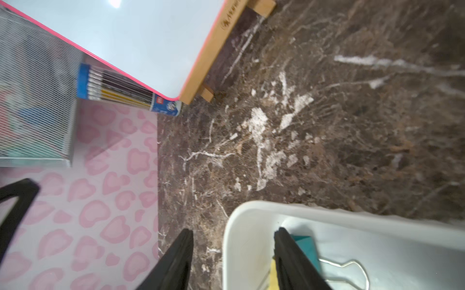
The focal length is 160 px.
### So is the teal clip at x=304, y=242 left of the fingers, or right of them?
Right

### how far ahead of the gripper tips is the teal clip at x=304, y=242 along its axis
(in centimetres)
Roughly 3.1 centimetres

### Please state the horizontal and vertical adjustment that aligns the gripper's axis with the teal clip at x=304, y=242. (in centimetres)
Right: 6.5 centimetres, down: 4.8 centimetres

